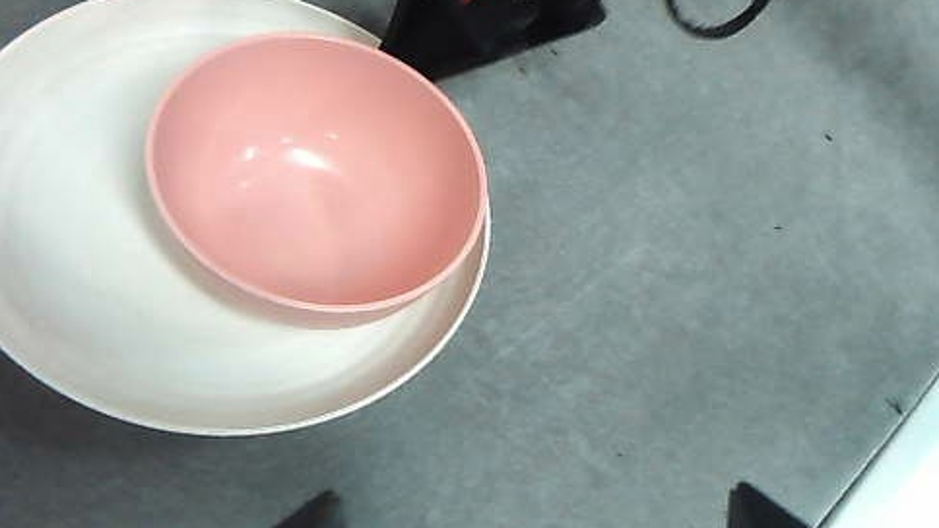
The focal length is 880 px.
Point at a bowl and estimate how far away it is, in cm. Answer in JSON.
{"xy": [317, 173], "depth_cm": 36.5}
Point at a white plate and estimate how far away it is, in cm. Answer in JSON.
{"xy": [66, 266], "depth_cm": 31.0}
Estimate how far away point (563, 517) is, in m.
0.35
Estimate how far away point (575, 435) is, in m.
0.37
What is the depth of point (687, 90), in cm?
48.2
